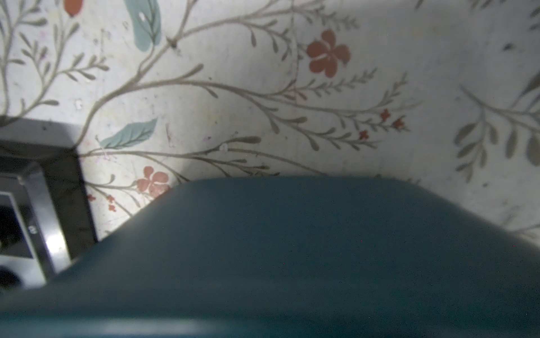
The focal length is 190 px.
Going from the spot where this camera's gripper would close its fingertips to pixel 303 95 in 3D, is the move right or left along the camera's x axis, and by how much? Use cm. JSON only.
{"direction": "right", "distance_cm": 1.8}

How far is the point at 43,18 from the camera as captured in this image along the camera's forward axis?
69 mm

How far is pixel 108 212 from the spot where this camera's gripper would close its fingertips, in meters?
0.080

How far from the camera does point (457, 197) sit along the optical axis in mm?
85

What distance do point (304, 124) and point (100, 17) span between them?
3.29 inches

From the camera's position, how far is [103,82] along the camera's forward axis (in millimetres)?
76

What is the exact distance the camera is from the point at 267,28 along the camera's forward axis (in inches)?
2.63

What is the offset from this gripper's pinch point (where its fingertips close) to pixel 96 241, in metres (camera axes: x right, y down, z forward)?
(-0.087, -0.012, 0.006)

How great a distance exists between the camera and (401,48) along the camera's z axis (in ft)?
0.220

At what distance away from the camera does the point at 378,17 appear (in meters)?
0.064

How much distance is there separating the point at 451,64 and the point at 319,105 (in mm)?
47

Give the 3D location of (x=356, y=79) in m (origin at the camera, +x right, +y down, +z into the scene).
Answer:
(0.036, -0.030, 0.071)

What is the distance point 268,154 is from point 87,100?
0.078 metres

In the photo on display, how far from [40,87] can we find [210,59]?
7.2cm

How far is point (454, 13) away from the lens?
0.063 m

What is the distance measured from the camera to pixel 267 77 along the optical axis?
7.2 cm

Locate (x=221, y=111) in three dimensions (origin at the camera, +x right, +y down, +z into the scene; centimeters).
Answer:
(-1.6, -2.0, 7.7)

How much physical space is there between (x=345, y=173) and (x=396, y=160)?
0.069 ft

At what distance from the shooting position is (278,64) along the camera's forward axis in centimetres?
7.1

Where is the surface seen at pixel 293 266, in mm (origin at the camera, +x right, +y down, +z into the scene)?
(7, 20, 39)

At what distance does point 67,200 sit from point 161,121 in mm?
55
